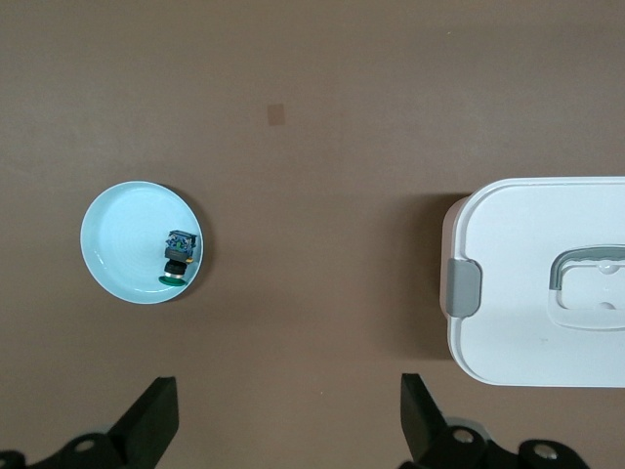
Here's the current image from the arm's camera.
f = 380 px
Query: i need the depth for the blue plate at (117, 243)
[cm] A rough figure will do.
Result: 58 centimeters.
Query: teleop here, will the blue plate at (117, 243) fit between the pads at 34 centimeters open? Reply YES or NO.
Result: YES.
